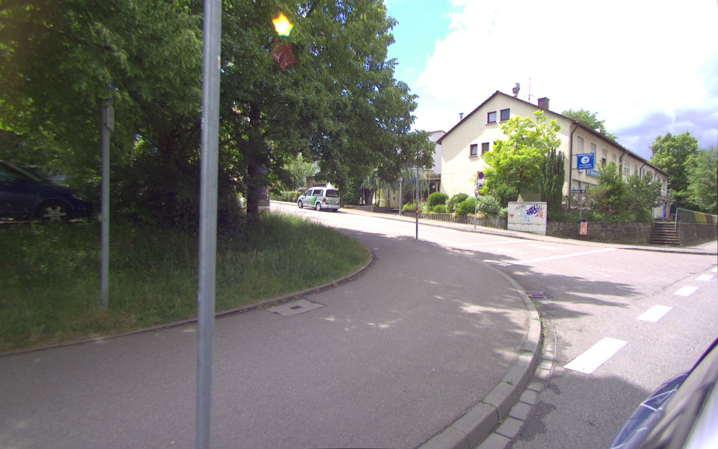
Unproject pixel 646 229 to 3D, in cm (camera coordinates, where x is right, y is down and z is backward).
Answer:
(1811, 56, -2297)

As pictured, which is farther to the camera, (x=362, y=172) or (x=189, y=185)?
(x=362, y=172)

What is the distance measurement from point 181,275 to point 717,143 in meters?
63.9

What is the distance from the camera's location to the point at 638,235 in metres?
21.5

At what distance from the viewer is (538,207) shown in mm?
20868

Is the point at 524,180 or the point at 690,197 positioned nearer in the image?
the point at 524,180

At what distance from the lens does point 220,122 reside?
178 cm

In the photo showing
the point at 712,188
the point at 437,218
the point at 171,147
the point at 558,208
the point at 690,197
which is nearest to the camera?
the point at 171,147

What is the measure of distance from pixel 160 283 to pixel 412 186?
2686 cm

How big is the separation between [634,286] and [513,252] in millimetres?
4847

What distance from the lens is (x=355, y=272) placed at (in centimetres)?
761

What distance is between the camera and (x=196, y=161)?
29.1 ft

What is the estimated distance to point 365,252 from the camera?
9814mm

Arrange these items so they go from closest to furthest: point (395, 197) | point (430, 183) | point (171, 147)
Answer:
point (171, 147)
point (430, 183)
point (395, 197)

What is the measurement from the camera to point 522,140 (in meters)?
23.5

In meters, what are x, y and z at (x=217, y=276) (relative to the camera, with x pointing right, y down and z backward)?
(-2.44, 0.96, -6.61)

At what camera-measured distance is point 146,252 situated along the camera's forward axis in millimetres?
7364

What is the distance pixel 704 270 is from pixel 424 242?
8330 millimetres

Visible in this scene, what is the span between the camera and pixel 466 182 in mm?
30195

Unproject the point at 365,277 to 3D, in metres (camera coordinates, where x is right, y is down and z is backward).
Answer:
(0.23, 1.11, -7.45)

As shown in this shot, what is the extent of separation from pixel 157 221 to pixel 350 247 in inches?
183

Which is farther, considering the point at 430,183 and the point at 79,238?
the point at 430,183

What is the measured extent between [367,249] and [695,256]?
14.9m
